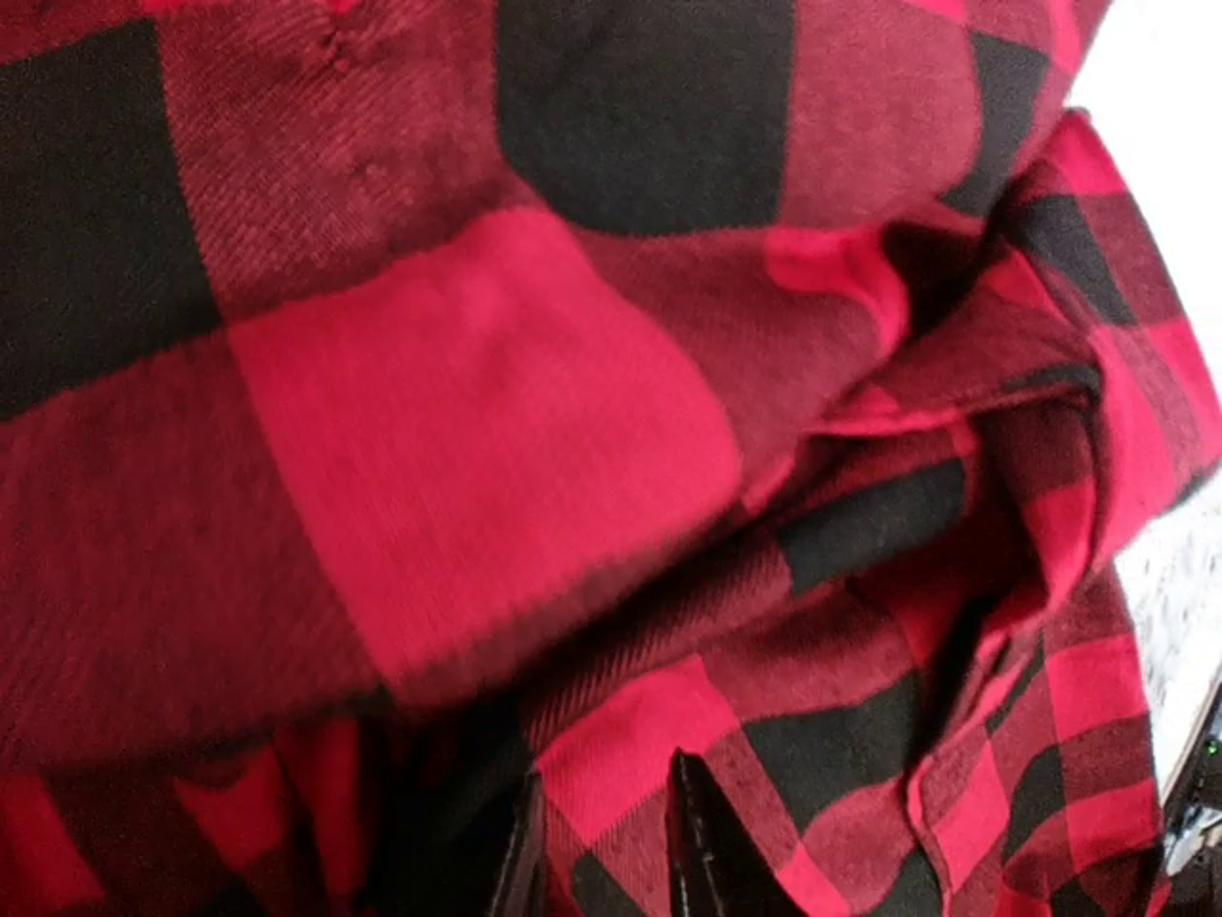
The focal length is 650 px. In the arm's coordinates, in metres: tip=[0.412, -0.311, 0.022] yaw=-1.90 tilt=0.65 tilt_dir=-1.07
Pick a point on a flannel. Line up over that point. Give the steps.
Flannel: at (384, 377)
Spot straight below the gripper: (573, 749)
Offset right in the picture ≈ -0.032 m
Offset up in the picture ≈ 0.060 m
Picture right, in the arm's axes = (cos(yaw), sin(yaw)) = (cos(-1.90), sin(-1.90)) = (-0.323, -0.946)
Picture up, in the arm's axes = (-sin(yaw), cos(yaw)) = (0.946, -0.323)
Move = offset right * picture right + offset up * picture up = -0.032 * (-0.323, -0.946) + 0.060 * (0.946, -0.323) = (0.067, 0.011) m
Goal = tip + move = (0.412, -0.311) + (0.067, 0.011) = (0.479, -0.300) m
Distance to move = sqrt(0.067^2 + 0.011^2) = 0.068 m
Lined up already (within 0.02 m)? 0.068 >= 0.02, so no
